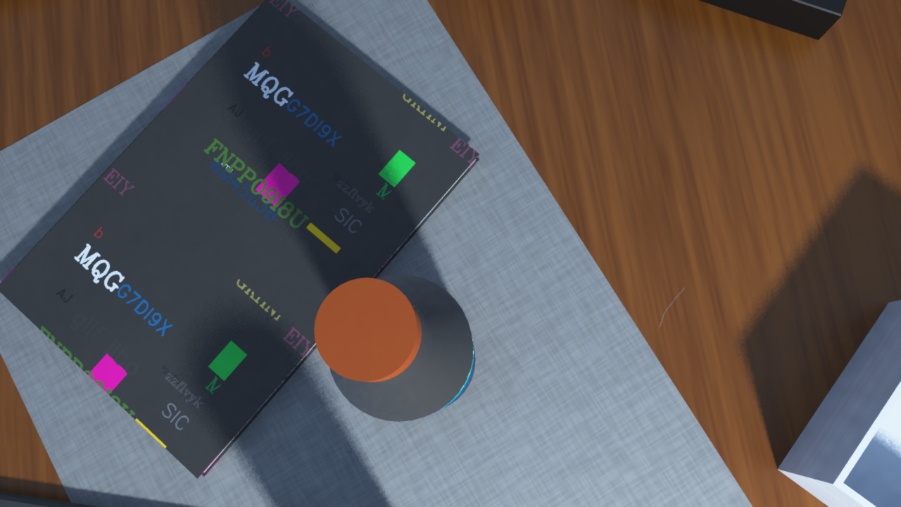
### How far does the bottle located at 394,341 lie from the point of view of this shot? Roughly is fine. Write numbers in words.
twenty-two centimetres

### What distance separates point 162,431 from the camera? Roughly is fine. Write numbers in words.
forty-four centimetres

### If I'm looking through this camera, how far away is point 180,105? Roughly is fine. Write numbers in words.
forty-seven centimetres

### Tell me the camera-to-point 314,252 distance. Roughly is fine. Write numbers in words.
forty-five centimetres

